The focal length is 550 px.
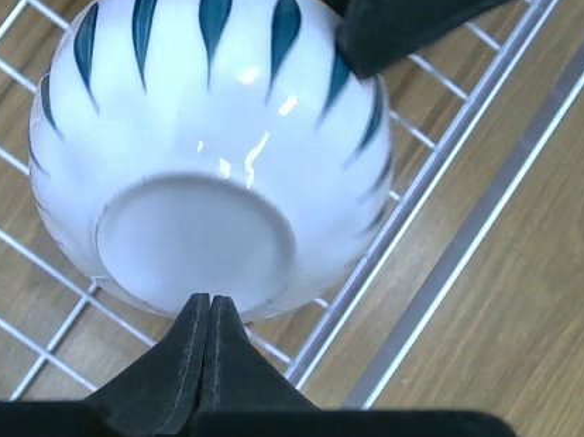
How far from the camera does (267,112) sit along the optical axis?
0.430 feet

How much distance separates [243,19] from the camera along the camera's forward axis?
0.430 ft

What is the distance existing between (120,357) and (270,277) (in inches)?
5.21

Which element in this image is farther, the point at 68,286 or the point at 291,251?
the point at 68,286

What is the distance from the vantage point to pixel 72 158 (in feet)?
0.444

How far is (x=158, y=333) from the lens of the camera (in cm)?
25.3

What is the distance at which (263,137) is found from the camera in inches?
5.20

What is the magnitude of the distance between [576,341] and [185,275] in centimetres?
23.7

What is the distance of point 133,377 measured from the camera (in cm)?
8.7

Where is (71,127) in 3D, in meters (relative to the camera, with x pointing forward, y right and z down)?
(0.133, -0.055, -0.023)

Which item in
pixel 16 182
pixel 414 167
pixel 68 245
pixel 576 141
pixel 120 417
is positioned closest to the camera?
pixel 120 417

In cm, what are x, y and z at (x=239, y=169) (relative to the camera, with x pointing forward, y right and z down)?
(13.2, -1.3, -1.2)

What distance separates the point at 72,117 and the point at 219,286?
5.9 centimetres

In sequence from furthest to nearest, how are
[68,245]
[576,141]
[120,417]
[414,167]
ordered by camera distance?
[576,141] > [414,167] > [68,245] > [120,417]

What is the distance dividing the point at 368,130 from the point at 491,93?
0.156 meters

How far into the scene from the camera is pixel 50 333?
0.242 meters

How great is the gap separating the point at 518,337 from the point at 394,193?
0.099 m

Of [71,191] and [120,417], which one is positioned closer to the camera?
[120,417]

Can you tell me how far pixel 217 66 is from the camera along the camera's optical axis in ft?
0.420

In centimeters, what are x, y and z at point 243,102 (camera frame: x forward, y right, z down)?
(12.9, -1.2, -2.7)

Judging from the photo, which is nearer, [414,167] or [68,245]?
[68,245]

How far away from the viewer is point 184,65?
0.127 m

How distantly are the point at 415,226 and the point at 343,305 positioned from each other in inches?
2.11
